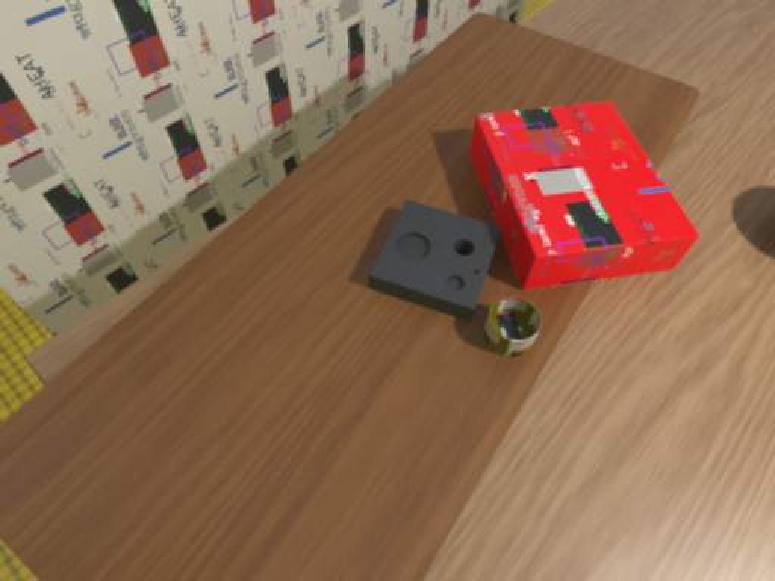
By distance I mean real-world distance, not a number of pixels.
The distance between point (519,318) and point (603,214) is 0.105 meters.
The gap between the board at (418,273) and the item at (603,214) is 0.004 meters.
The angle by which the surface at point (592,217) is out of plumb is 90 deg.
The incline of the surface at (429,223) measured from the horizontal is 0 deg.
